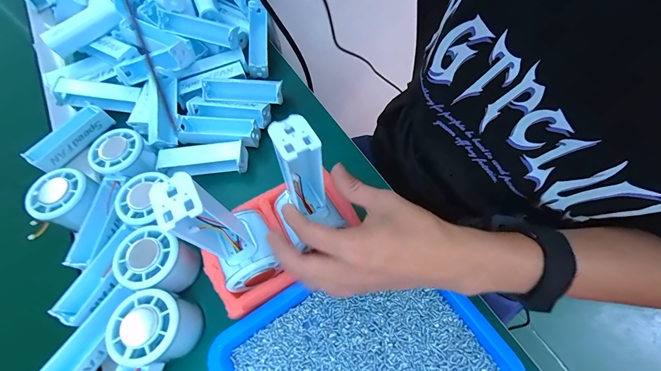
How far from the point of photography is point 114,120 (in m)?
0.41

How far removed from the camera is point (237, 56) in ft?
1.41

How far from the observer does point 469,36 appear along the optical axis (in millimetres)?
239

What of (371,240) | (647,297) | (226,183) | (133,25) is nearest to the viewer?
(371,240)

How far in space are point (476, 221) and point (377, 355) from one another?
5.88 inches

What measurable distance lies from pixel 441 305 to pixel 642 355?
112.4cm

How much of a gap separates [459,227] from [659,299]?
0.16 m

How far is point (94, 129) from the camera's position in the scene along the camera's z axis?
39.7 cm

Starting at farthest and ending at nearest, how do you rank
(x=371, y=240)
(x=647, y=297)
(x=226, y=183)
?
(x=226, y=183) > (x=647, y=297) > (x=371, y=240)

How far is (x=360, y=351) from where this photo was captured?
26.5 cm

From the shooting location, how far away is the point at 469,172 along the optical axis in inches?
12.90

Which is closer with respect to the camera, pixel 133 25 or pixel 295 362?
pixel 295 362

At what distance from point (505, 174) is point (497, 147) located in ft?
0.09

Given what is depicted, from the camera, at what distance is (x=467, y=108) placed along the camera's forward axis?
0.936 feet

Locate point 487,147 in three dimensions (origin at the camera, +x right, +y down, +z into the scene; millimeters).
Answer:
(154, -37, 296)

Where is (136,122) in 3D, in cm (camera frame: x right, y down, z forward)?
(-25.1, -8.2, 38.9)

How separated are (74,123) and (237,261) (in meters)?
0.32

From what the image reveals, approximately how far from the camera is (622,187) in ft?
0.69

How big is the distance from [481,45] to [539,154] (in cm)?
10.5

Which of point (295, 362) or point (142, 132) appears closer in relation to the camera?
point (295, 362)

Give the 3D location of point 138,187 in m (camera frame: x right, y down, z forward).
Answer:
(-0.192, 0.002, 0.300)

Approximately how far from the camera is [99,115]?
1.295 ft
